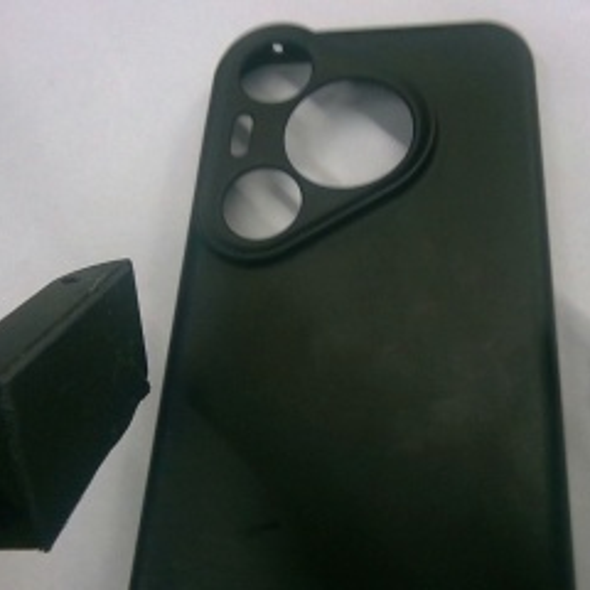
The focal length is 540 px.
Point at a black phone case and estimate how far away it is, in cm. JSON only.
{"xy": [360, 458], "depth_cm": 9.4}
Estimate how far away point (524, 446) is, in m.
0.092
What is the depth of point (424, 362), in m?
0.098
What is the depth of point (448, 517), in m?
0.089
